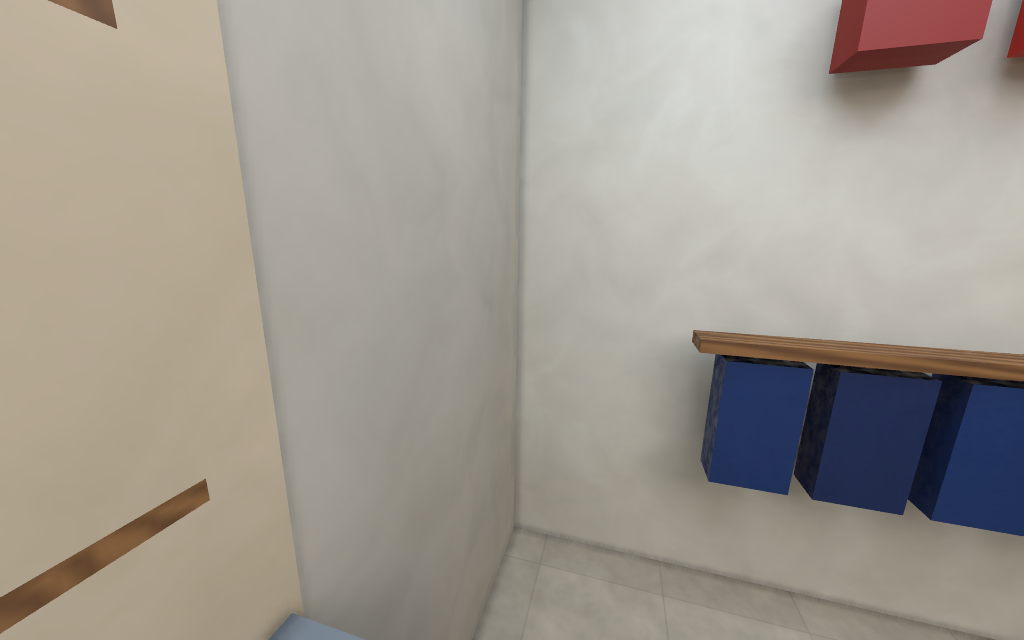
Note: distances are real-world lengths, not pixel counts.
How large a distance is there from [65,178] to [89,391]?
18.8 cm

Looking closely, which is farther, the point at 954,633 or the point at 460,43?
the point at 954,633

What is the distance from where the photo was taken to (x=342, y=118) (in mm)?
634

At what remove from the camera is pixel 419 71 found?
85.2 centimetres

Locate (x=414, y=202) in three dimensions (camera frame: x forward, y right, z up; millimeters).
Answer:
(873, -233, 281)

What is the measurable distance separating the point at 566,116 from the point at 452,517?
1.676 m

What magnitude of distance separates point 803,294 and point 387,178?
1653 mm

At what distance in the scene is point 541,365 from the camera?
189.6cm

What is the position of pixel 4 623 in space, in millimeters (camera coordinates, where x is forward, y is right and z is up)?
(297, -413, -247)

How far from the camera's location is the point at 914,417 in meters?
1.255

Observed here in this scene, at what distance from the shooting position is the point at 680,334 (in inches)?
65.93

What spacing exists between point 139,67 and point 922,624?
3011 mm

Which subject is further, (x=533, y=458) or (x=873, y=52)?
(x=533, y=458)

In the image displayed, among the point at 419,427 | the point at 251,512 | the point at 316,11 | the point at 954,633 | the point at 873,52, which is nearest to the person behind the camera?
the point at 251,512

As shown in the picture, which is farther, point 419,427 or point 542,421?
point 542,421

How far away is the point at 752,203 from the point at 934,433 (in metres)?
1.053

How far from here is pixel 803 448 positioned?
1490 mm

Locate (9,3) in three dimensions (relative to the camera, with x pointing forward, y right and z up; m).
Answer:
(0.277, -0.381, 0.240)

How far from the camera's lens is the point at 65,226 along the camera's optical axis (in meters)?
0.314

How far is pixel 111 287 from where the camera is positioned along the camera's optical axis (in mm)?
345

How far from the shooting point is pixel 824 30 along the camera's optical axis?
51.99 inches

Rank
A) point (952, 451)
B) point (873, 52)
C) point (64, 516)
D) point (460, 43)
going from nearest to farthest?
1. point (64, 516)
2. point (460, 43)
3. point (873, 52)
4. point (952, 451)

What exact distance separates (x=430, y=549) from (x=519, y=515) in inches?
45.77
